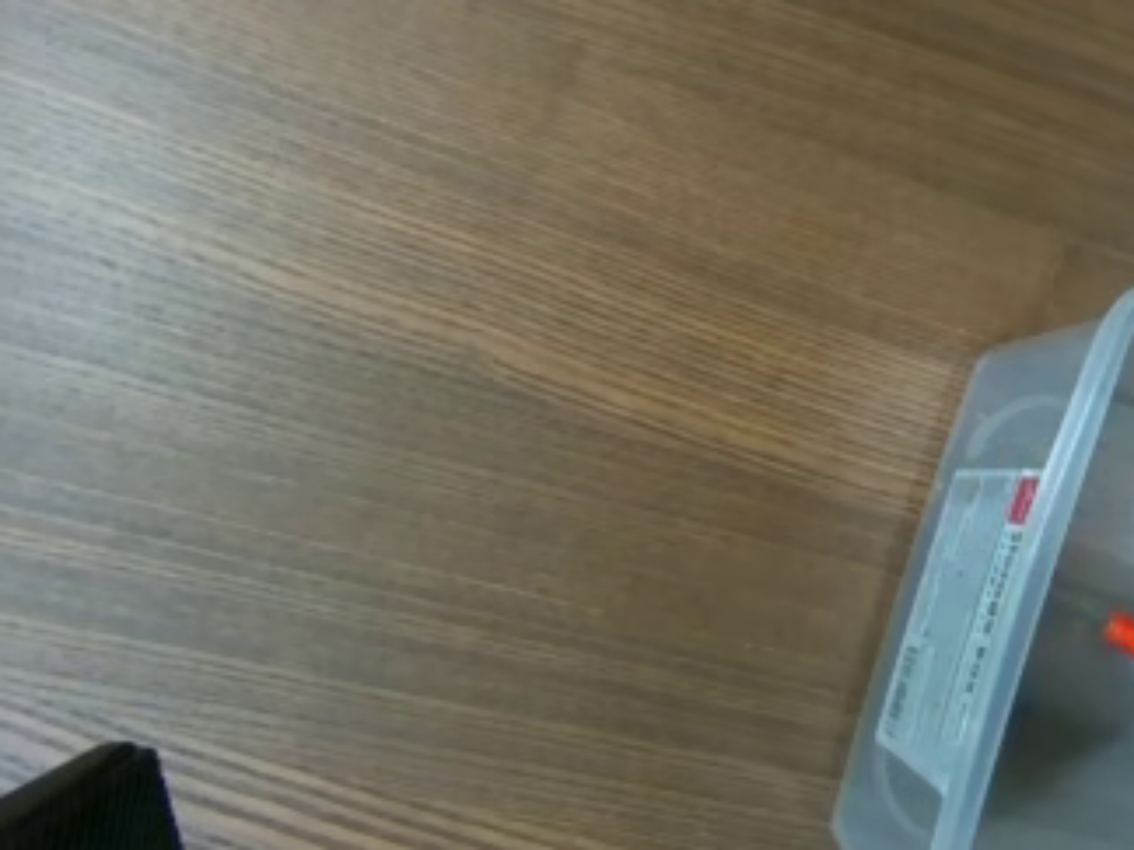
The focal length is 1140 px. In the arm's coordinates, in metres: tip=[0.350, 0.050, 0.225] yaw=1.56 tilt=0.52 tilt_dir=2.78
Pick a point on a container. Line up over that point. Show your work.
Container: at (1048, 785)
Spot straight below the gripper: (554, 540)
Error right in the picture ≈ 0.157 m
Error up in the picture ≈ -0.080 m
Picture right, in the arm's axes = (cos(yaw), sin(yaw)) = (cos(1.56), sin(1.56)) = (0.011, 1.000)
Picture up, in the arm's axes = (-sin(yaw), cos(yaw)) = (-1.000, 0.011)
Move = error right × picture right + error up × picture up = 0.157 × (0.011, 1.000) + (-0.080) × (-1.000, 0.011) = (0.082, 0.156) m
Target = tip + move = (0.350, 0.050) + (0.082, 0.156) = (0.432, 0.206) m
Length of the move = √(0.082² + 0.156²) = 0.176 m
Lined up before the move (within 0.02 m)? 0.176 ≥ 0.02, so no
